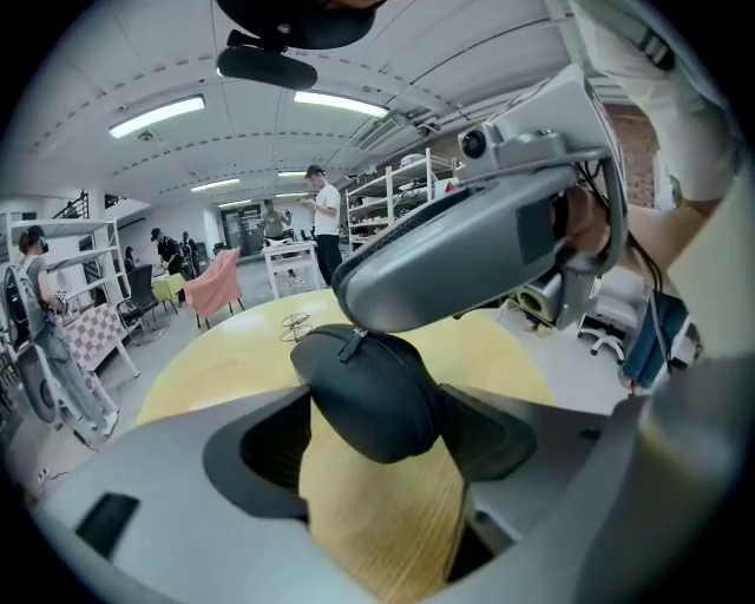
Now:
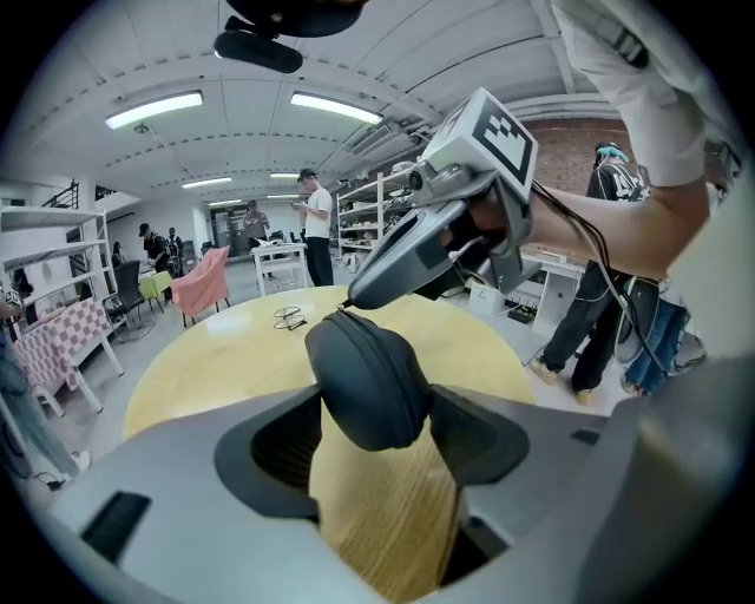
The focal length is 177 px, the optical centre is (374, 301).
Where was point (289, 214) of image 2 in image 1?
[299, 212]
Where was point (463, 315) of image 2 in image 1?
[477, 315]
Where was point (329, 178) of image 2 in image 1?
[337, 174]
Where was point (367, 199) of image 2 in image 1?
[376, 194]
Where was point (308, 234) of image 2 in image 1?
[318, 231]
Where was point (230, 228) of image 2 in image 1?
[241, 228]
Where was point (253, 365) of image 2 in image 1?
[259, 376]
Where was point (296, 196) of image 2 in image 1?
[305, 194]
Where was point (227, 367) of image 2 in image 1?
[233, 378]
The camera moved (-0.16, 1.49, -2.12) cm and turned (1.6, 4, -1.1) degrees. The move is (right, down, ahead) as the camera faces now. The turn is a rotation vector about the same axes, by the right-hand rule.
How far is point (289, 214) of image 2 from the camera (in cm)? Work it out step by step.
In image 1: (299, 212)
Lens distortion: too large to triangulate
Depth ≈ 550.6 cm
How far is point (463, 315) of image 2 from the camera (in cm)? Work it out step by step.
In image 1: (477, 315)
Lens distortion: too large to triangulate
Depth ≈ 36.3 cm
